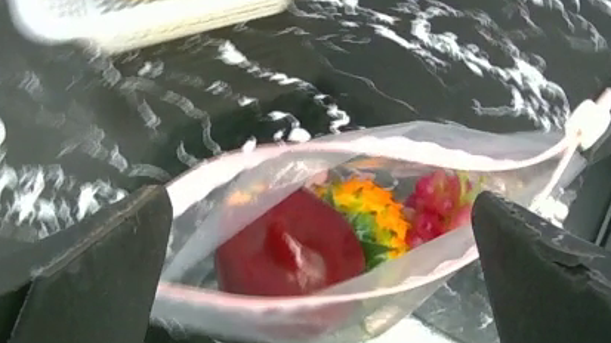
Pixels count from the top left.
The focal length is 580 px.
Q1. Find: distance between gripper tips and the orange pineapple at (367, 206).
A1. 29.0 centimetres

